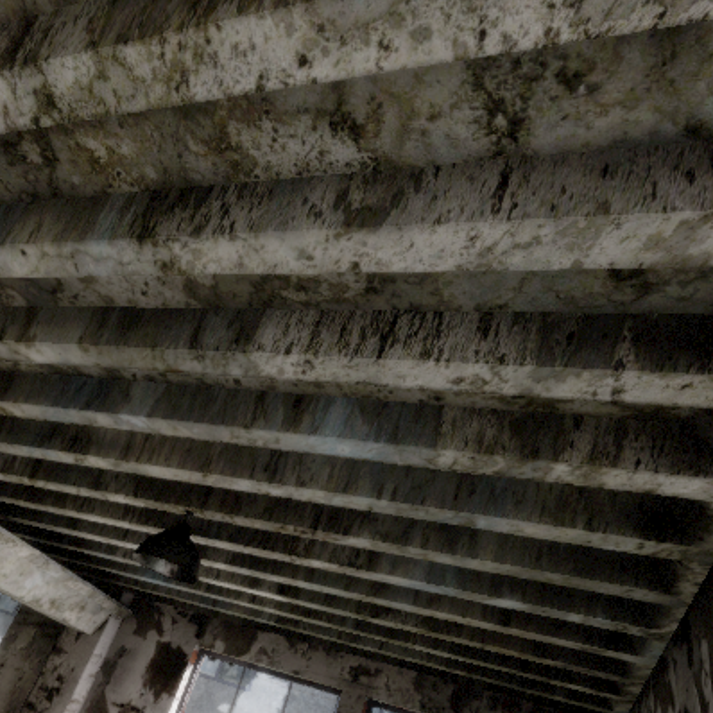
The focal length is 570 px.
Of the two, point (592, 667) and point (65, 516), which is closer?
point (592, 667)

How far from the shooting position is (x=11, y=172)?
6.14ft

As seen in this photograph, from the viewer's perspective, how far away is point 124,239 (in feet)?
5.70

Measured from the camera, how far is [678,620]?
2879mm

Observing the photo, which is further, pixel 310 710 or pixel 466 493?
pixel 310 710

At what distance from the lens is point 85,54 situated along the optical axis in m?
1.28

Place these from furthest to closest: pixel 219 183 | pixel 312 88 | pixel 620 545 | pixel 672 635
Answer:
pixel 672 635
pixel 620 545
pixel 219 183
pixel 312 88

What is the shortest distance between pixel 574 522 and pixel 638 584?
0.60 meters

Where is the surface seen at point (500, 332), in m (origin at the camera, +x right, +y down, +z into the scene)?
(0.43, -0.07, 1.79)

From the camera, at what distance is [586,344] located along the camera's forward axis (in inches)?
67.0

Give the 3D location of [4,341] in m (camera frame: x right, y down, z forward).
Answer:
(-1.59, -0.07, 2.46)

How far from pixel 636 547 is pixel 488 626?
5.57ft

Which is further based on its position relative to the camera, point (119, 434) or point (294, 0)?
point (119, 434)

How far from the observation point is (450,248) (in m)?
1.46

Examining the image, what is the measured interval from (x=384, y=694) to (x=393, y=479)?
12.4ft

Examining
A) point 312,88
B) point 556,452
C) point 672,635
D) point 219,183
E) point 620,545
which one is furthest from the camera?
point 672,635

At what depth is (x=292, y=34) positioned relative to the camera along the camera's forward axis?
115cm

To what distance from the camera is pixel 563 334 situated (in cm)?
173

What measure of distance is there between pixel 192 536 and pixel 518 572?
7.52ft

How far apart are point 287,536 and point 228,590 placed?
1.97 m

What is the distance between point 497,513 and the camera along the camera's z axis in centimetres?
254

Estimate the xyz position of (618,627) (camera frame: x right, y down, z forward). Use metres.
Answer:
(1.40, 1.47, 3.16)

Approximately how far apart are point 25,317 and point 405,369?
1758 millimetres
